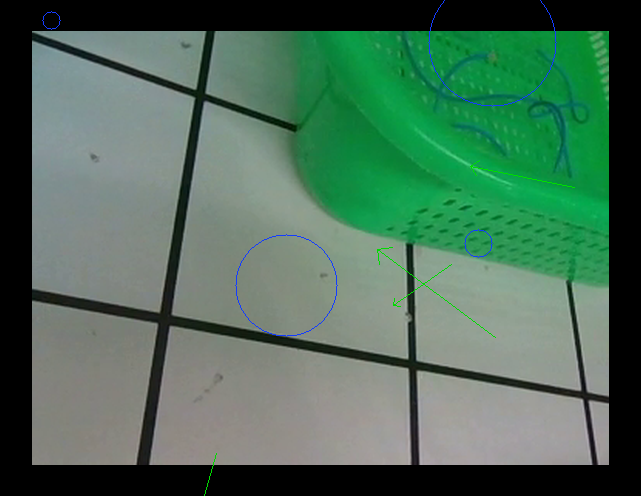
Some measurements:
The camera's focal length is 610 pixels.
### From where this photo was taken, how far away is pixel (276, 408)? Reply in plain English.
Pixel (276, 408) sits 215 millimeters from the camera.

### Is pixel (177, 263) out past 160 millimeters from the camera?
Yep.

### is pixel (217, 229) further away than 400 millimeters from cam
Nope.

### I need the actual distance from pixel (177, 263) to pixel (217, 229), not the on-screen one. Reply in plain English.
The actual distance between pixel (177, 263) and pixel (217, 229) is close to 22 millimeters.

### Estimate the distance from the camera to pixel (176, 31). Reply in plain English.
The distance between the lens and pixel (176, 31) is 274 millimeters.

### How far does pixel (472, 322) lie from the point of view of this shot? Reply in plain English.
The camera sees pixel (472, 322) at a depth of 272 millimeters.

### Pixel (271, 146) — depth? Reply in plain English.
The scene depth at pixel (271, 146) is 268 millimeters.

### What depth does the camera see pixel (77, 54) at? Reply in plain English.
The range from the camera to pixel (77, 54) is 248 millimeters.

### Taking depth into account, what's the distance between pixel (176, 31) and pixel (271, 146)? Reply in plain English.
The real-world distance between pixel (176, 31) and pixel (271, 146) is approximately 62 millimeters.

